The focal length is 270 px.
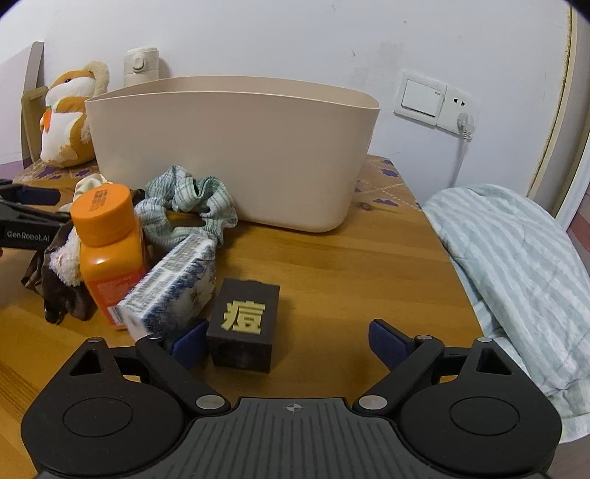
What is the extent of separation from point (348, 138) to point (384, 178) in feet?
0.759

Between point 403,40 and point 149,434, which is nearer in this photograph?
point 149,434

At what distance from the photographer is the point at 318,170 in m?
0.196

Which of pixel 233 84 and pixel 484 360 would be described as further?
pixel 233 84

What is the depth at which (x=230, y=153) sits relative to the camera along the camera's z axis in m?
0.193

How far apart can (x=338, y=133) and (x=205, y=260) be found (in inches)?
4.79

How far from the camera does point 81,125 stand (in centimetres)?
27.6

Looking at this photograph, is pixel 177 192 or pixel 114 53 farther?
pixel 114 53

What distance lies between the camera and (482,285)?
25.4 cm

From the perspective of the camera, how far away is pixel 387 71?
14.51 inches

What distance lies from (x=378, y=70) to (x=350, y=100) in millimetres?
145

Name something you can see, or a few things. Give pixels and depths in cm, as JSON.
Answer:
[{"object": "dark box", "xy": [245, 324], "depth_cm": 13.0}, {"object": "blue-and-white carton", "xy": [173, 287], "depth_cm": 12.4}, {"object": "wooden table", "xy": [369, 265], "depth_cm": 22.5}, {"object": "green plaid scrunchie", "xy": [188, 206], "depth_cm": 18.3}, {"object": "beige plastic container", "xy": [236, 155], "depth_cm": 19.3}, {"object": "orange bottle", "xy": [109, 251], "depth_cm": 11.7}]

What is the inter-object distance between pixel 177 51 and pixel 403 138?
44.4cm

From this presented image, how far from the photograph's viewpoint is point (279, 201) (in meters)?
0.220

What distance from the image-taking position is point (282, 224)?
238mm

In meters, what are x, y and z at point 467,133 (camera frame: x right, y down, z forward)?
(0.318, -0.229, 0.394)

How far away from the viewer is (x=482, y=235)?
28.2cm

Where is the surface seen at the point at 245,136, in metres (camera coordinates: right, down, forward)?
(-0.034, -0.087, 0.181)
